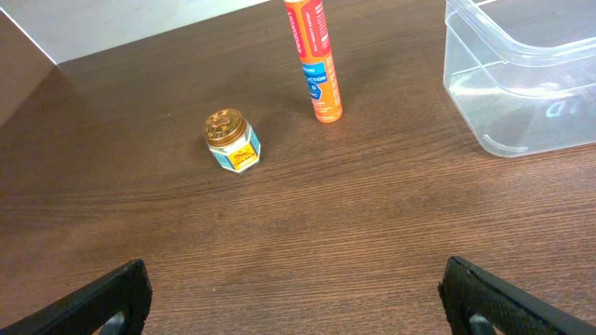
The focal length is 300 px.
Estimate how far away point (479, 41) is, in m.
0.198
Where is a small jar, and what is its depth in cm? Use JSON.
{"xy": [230, 136], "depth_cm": 26.2}
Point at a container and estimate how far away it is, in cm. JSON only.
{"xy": [311, 40], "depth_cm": 23.9}
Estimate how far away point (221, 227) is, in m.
0.261
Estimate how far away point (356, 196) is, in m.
0.246
